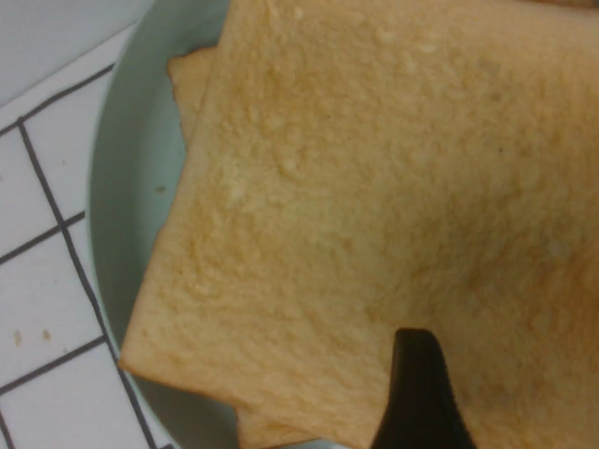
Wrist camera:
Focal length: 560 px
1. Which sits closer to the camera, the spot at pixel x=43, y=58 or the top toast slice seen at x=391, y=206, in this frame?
the top toast slice seen at x=391, y=206
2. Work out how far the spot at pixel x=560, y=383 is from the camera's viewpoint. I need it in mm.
119 mm
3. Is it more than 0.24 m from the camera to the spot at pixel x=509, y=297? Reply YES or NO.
NO
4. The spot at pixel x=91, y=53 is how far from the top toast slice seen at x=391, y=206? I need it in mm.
133 mm
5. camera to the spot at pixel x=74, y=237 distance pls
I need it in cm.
19.9 cm
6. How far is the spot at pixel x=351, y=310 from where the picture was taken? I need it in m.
0.132 m
